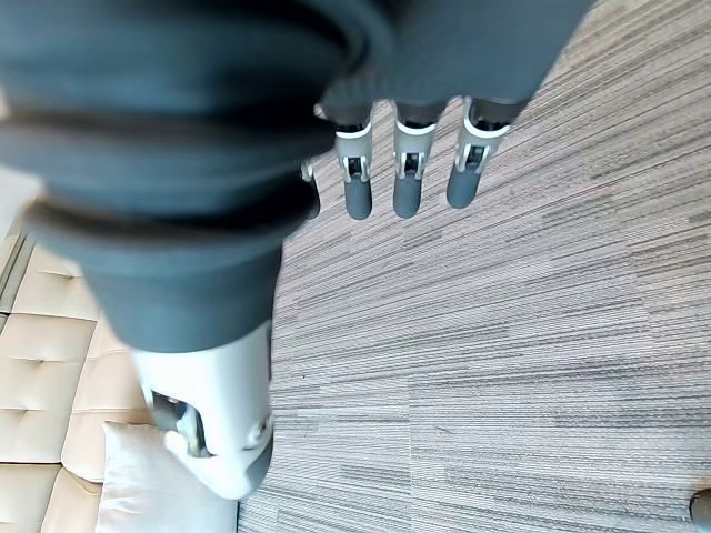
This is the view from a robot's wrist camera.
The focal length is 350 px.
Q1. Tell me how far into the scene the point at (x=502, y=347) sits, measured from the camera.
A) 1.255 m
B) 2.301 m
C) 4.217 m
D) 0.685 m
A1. D)

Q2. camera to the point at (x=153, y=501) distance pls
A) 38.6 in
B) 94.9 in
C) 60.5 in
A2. A)

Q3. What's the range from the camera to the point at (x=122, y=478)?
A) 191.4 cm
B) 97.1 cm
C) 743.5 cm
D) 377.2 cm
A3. B)

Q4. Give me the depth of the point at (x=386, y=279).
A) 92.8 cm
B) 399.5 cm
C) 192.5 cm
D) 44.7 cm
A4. A)

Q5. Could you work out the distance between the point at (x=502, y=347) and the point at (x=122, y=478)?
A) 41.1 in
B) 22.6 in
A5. A)

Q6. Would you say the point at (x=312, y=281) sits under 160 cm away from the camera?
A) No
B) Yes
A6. B)

